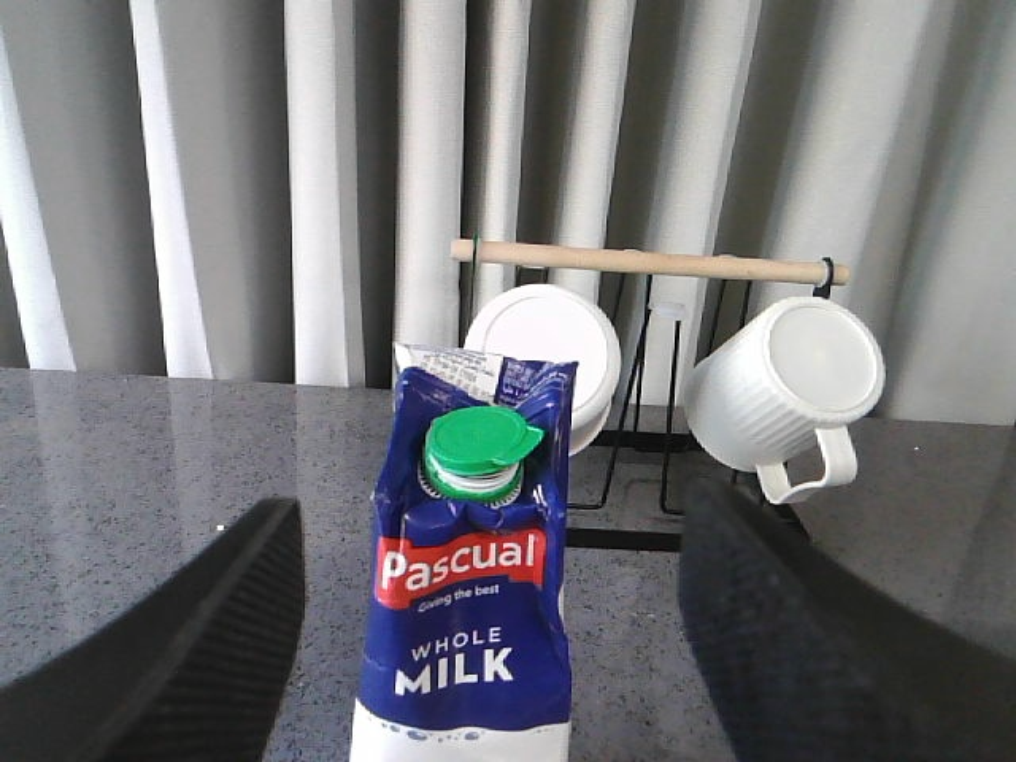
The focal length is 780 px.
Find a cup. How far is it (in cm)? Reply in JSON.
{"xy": [799, 373], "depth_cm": 42.3}
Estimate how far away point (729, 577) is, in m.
0.096
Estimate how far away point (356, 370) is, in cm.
67.4
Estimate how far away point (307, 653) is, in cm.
40.1
